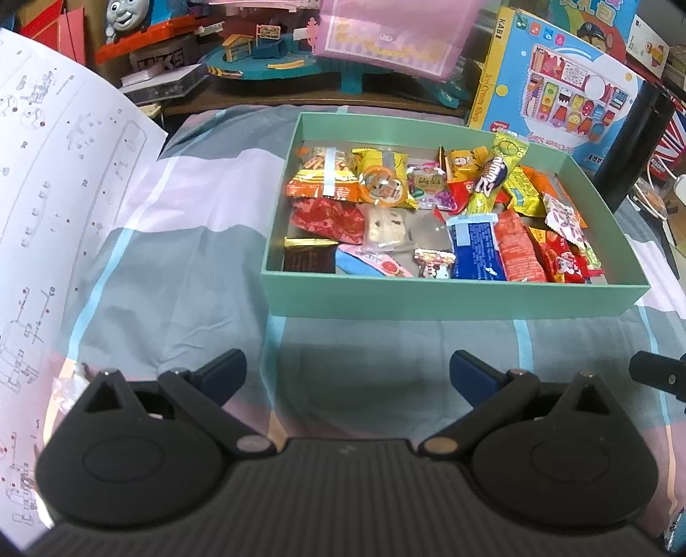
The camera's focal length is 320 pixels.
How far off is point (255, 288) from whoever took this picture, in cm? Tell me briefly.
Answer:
Along the camera's viewing axis, point (255, 288) is 25.0 centimeters out.
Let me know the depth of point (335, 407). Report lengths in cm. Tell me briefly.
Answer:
Along the camera's viewing axis, point (335, 407) is 20.3 centimeters out.
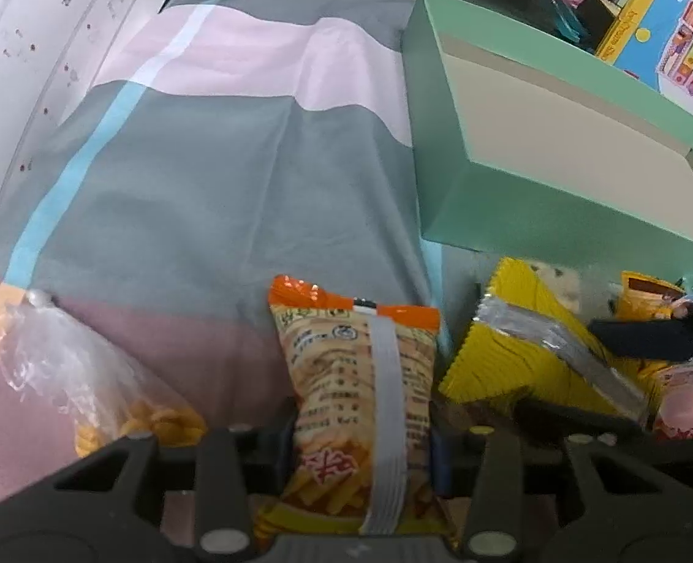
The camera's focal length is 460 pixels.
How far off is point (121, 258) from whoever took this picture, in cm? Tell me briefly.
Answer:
Along the camera's viewing axis, point (121, 258) is 18.5 centimeters out.
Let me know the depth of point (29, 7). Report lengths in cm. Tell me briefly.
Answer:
Along the camera's viewing axis, point (29, 7) is 18.6 centimeters out.
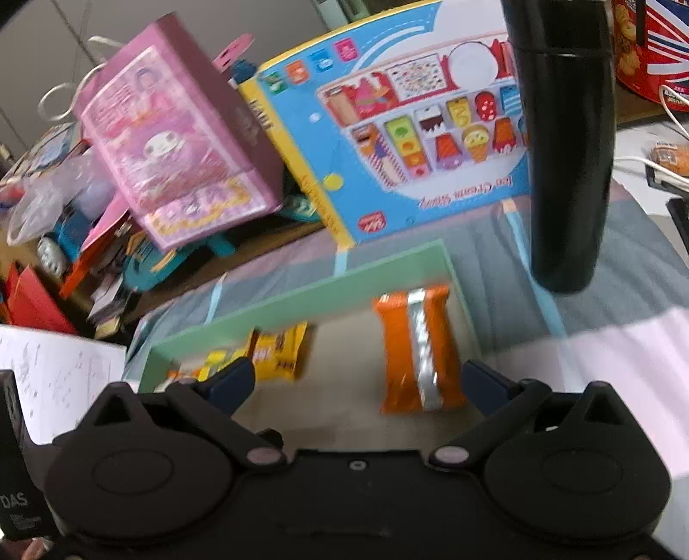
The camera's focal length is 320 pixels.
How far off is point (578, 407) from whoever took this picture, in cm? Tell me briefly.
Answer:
Along the camera's viewing axis, point (578, 407) is 6.2 centimeters out.
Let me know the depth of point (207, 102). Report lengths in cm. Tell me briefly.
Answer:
Along the camera's viewing axis, point (207, 102) is 24.2 centimeters out.
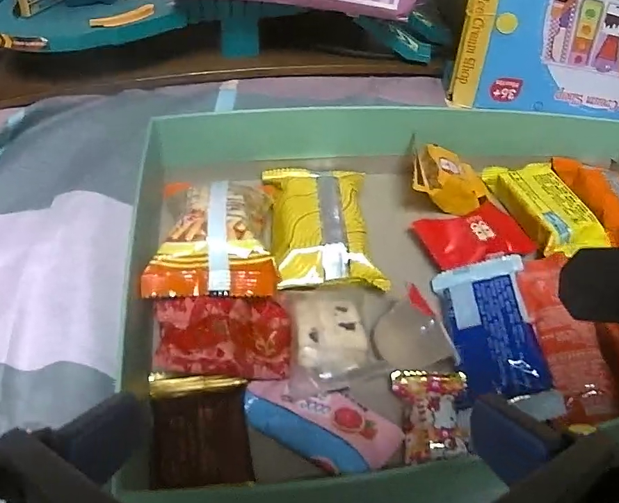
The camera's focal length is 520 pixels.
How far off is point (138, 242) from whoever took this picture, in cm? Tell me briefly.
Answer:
Along the camera's viewing axis, point (138, 242) is 24.2 centimeters out.
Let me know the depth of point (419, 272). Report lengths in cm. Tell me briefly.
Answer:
Along the camera's viewing axis, point (419, 272) is 30.1 centimeters out.
